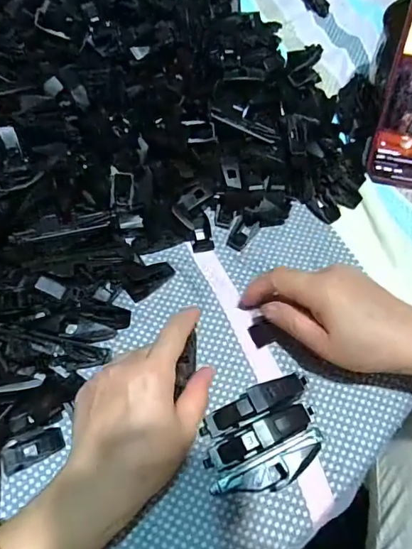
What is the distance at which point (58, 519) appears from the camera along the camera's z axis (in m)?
0.246

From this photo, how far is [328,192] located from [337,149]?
0.164 feet

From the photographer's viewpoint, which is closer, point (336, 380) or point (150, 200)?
point (336, 380)

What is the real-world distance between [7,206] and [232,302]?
0.617ft

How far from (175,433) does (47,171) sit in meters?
0.228

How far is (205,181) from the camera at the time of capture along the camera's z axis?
40.5 cm

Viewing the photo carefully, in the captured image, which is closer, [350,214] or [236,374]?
[236,374]

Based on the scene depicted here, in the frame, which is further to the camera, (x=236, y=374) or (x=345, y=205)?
(x=345, y=205)

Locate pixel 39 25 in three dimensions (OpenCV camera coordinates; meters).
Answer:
(-0.148, -0.223, 0.416)

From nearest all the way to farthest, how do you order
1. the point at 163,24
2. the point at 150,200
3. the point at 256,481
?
the point at 256,481, the point at 150,200, the point at 163,24

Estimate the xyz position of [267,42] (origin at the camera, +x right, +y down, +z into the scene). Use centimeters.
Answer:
(6.2, -23.3, 45.9)

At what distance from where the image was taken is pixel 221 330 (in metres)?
0.354

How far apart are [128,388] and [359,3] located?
54.9 centimetres

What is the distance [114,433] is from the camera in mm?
263

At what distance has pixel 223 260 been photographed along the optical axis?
15.23 inches

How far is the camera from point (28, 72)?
406 millimetres

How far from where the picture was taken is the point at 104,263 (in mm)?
366

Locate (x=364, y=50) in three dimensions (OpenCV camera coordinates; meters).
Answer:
(0.178, -0.253, 0.510)

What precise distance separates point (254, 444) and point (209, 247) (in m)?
0.169

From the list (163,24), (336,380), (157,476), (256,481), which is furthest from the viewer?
(163,24)

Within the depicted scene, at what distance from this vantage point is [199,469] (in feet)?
0.998

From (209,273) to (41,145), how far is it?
0.172 m

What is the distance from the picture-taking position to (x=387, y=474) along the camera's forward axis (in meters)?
0.435
